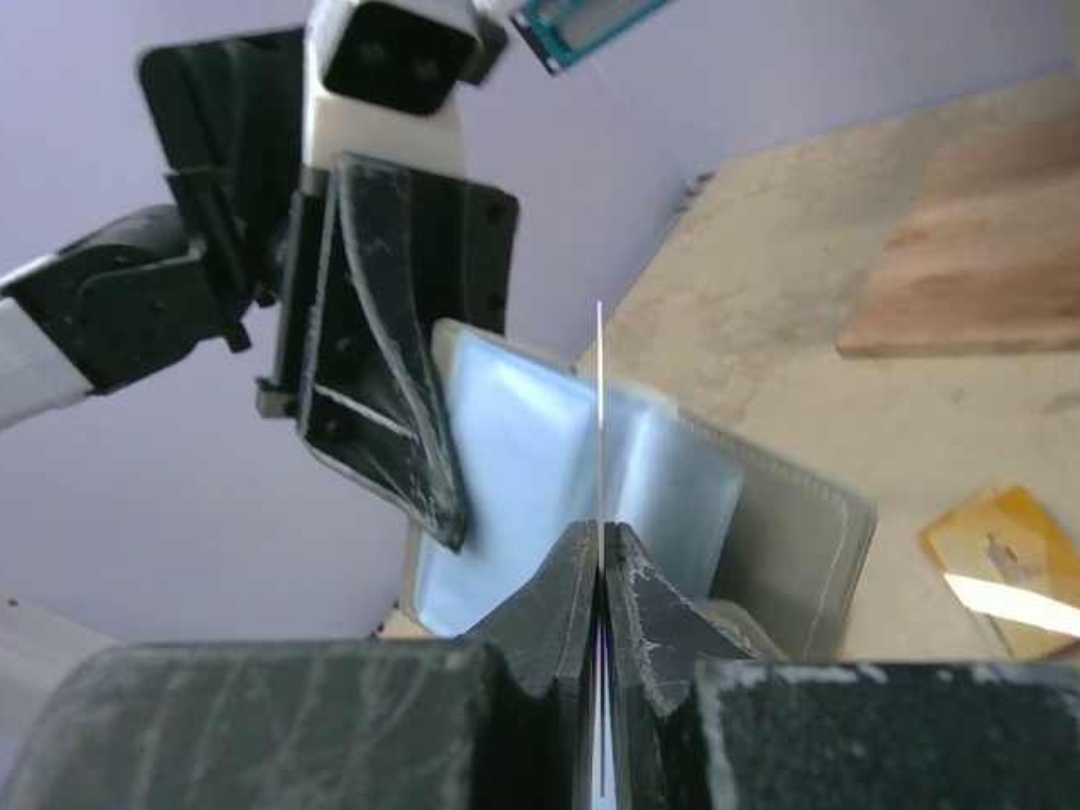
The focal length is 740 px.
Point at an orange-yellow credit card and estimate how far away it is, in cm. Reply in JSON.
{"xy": [1038, 598], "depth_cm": 33.4}
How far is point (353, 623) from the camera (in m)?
0.808
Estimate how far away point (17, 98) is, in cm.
60.2
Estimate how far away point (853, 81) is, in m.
0.731
